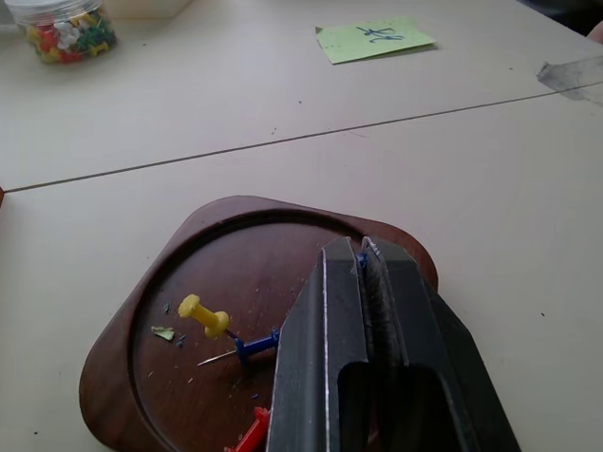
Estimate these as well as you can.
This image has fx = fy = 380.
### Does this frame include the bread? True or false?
False.

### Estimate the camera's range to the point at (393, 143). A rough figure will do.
203 mm.

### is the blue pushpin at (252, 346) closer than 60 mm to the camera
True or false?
False.

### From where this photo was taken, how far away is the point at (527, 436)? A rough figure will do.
104 mm.

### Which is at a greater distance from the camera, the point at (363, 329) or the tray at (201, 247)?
The tray at (201, 247).

